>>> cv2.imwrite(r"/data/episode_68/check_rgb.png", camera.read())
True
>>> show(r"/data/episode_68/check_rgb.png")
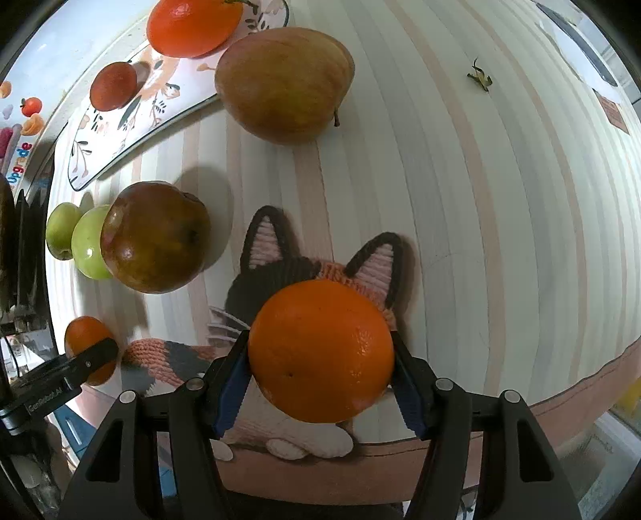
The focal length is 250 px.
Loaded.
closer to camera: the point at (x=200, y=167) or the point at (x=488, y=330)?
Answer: The point at (x=488, y=330) is closest.
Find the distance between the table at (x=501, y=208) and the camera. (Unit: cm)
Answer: I'd estimate 10.7 cm.
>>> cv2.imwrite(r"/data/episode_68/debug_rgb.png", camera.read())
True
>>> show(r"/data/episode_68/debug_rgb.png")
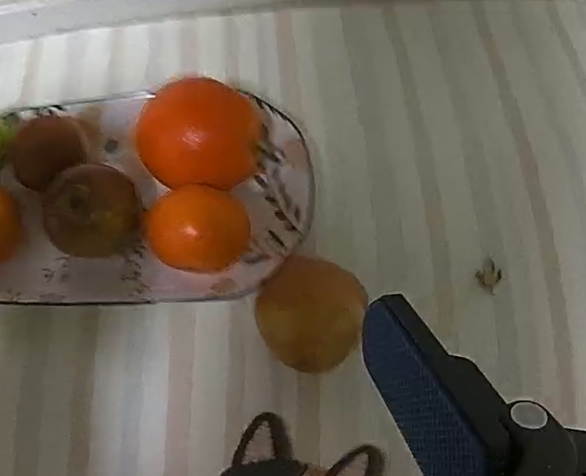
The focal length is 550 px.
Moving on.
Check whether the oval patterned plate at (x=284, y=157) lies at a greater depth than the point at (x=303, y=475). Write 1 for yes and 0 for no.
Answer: 1
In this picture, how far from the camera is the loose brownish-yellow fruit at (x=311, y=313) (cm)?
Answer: About 29.6 cm from the camera.
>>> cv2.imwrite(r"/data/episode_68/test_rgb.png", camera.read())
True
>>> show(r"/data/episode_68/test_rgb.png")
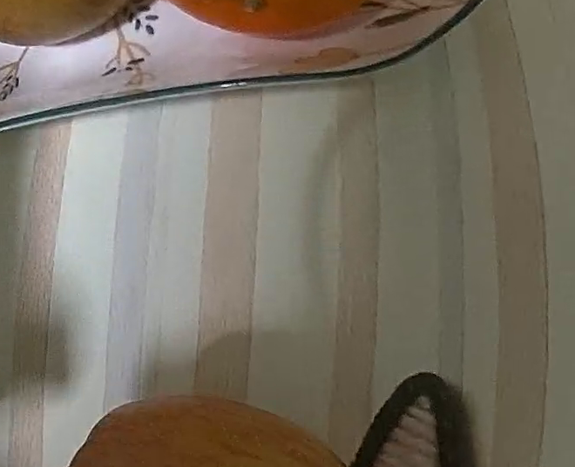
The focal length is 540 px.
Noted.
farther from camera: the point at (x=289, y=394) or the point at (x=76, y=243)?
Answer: The point at (x=76, y=243) is further.
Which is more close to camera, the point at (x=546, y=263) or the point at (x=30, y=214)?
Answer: Closer: the point at (x=546, y=263)
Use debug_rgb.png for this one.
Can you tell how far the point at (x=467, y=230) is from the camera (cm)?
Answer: Around 37.4 cm.
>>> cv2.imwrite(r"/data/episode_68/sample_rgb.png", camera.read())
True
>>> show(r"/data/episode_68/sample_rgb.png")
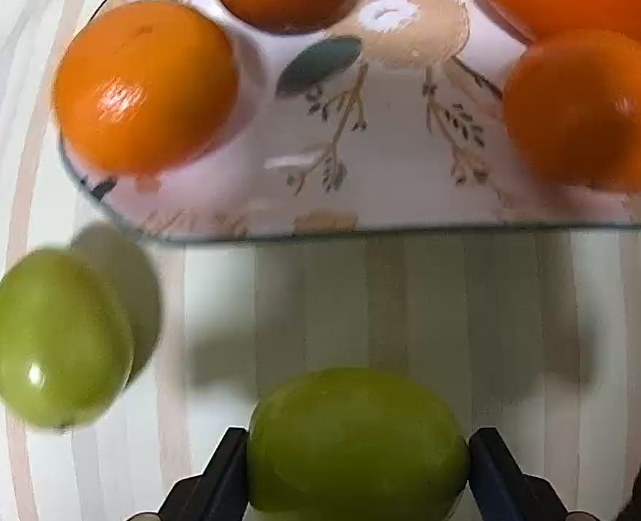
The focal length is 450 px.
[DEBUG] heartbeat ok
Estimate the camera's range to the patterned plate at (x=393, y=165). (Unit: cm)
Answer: Roughly 15.0 cm.
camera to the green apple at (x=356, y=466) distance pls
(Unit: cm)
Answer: It's 9.0 cm away.
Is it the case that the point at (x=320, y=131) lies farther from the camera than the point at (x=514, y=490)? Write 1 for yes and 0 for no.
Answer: 1
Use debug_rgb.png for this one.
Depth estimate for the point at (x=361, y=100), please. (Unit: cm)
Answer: Maybe 40.9 cm.
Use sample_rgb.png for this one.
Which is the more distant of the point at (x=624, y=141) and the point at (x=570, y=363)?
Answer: The point at (x=570, y=363) is further away.
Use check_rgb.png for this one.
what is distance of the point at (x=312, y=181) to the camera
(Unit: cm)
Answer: It's 12.6 cm away.
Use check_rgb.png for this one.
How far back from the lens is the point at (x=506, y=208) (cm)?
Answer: Estimated at 10.6 cm.
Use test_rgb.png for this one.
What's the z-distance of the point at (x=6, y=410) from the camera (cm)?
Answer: Its depth is about 14.7 cm.
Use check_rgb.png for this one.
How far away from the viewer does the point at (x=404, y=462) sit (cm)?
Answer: Looks like 12.2 cm.
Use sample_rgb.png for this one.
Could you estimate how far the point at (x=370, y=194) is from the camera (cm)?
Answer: The camera is 14.1 cm from the point at (x=370, y=194).
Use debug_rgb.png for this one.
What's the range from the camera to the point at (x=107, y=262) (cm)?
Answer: 35.6 cm or so.
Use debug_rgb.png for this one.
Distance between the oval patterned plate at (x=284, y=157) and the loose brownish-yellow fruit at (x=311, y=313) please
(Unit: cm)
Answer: approx 12.1 cm
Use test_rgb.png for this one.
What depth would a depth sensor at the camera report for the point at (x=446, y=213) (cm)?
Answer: Its depth is about 14.2 cm.
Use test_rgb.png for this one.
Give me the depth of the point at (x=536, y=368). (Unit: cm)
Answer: Roughly 12.8 cm.
